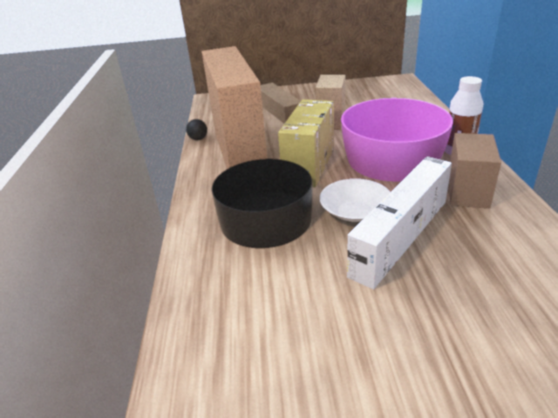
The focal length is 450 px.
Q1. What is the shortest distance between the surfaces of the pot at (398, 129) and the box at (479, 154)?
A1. 1.3 cm

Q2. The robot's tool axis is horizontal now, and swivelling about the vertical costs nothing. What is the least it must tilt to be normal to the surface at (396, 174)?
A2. 14 deg

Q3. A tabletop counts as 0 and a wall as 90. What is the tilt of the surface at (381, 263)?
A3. 90 deg

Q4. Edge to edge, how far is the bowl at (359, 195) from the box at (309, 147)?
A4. 3.9 cm

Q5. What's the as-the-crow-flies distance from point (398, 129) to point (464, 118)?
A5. 12.1 cm

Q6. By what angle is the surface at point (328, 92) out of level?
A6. 90 deg

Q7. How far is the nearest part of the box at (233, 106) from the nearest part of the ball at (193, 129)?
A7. 1.4 cm

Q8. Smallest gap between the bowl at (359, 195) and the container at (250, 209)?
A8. 1.0 cm

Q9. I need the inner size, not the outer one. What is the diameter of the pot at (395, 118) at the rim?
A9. 16.1 cm

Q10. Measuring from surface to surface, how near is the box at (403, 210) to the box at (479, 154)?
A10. 0.6 cm

